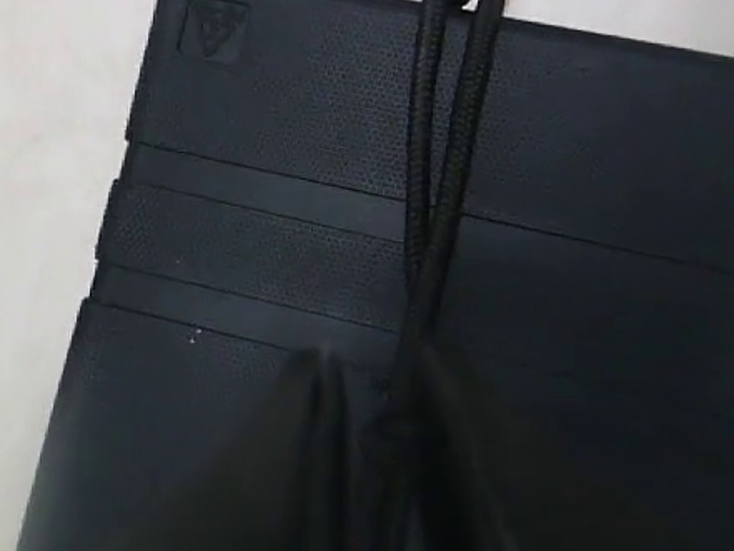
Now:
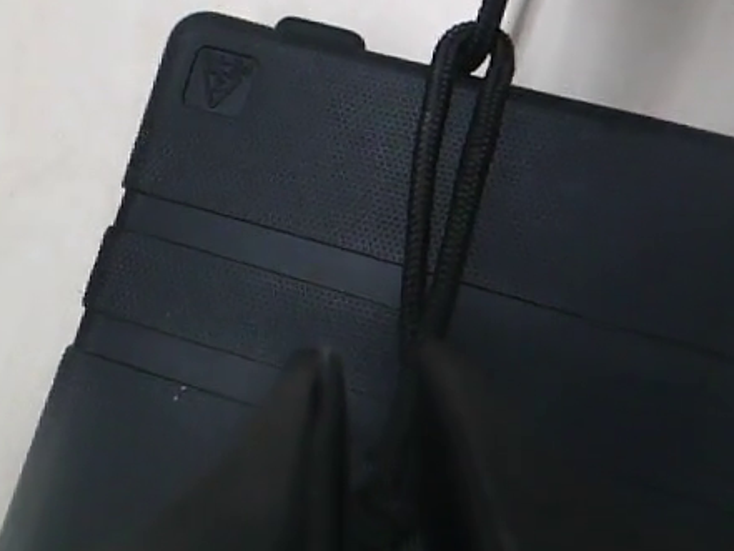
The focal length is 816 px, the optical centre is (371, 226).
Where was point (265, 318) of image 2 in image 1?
[273, 260]
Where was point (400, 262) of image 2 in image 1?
[401, 197]
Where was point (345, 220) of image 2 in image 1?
[345, 160]
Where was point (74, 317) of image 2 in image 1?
[88, 271]
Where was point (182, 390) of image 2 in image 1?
[197, 333]
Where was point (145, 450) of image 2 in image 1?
[167, 392]
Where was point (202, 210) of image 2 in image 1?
[204, 158]
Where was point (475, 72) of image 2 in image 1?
[466, 6]
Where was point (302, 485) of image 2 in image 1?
on the gripper
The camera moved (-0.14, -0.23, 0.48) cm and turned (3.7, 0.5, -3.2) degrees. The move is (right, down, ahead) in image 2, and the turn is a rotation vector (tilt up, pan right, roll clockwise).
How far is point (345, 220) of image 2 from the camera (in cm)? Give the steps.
In image 1: (345, 160)
Lens distortion: small
Corrected for the turn = (345, 160) rotated by (-3.7, -0.5, 3.2) degrees = (340, 211)
Shift in y = 211 - 220 = -9 px, too small to triangulate
Depth by eye ≈ 22.9 cm
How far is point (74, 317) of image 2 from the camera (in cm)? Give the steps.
In image 1: (88, 271)
Lens distortion: small
Corrected for the turn = (88, 271) rotated by (-3.7, -0.5, 3.2) degrees = (75, 308)
Shift in y = 308 - 317 = -9 px, too small to triangulate
Depth by eye ≈ 31.4 cm
